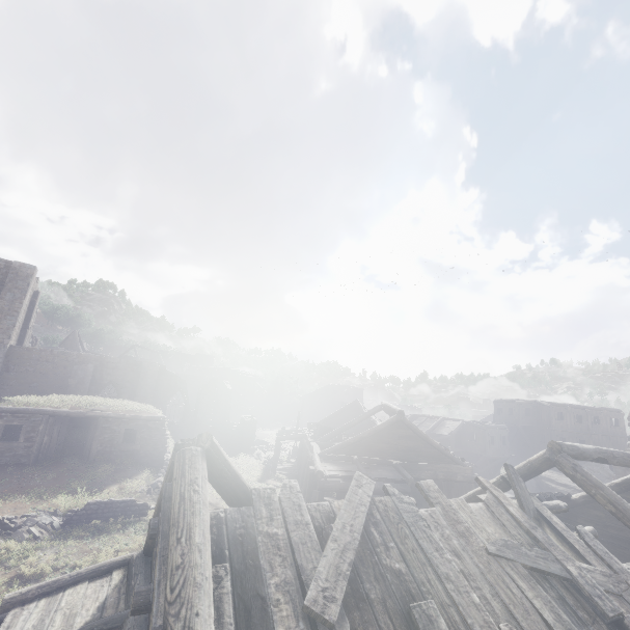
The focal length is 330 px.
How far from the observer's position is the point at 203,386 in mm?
30886

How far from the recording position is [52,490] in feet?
51.2

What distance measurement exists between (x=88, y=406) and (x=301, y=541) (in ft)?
68.2

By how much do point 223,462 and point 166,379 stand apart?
27111mm

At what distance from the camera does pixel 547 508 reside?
6603 mm

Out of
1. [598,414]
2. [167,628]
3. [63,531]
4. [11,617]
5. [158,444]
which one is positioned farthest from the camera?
[598,414]

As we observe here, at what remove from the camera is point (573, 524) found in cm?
1172

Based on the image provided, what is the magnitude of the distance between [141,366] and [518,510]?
28990mm

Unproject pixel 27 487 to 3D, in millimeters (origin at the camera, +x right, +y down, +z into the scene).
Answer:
(-13502, 8175, 15632)

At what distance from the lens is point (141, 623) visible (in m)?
5.52

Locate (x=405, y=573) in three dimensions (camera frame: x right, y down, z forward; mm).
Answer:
(1211, 3480, 4352)

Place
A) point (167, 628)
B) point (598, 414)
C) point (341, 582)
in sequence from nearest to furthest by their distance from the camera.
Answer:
1. point (167, 628)
2. point (341, 582)
3. point (598, 414)

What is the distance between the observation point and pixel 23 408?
17.8 metres

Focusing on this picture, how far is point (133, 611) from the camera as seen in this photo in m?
3.26

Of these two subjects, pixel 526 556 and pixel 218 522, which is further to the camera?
pixel 526 556

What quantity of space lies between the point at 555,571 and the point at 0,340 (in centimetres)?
3174

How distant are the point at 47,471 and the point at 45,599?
43.7 feet

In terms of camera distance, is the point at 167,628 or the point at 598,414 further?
the point at 598,414

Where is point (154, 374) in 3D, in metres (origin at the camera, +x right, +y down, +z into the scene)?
(-13.82, 5.23, 28.66)

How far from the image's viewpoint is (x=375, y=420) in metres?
29.2

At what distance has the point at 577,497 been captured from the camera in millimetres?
11664

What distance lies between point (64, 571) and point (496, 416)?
45649mm

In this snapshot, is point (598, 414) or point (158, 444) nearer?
point (158, 444)
